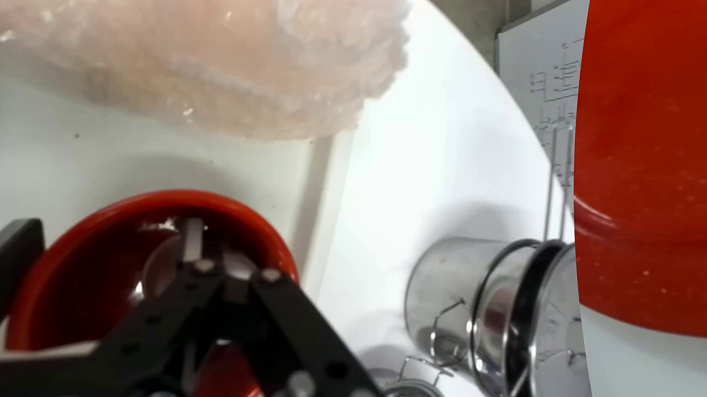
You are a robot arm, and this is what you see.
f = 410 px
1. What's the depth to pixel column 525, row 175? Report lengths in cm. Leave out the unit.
26.0
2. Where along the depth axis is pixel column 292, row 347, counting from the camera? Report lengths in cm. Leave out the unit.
9.3
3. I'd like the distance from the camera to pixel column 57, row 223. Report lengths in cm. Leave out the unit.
20.9
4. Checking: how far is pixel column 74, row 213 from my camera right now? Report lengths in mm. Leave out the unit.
211
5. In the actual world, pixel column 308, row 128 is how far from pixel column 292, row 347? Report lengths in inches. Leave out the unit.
6.4
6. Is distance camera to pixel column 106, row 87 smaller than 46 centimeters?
yes
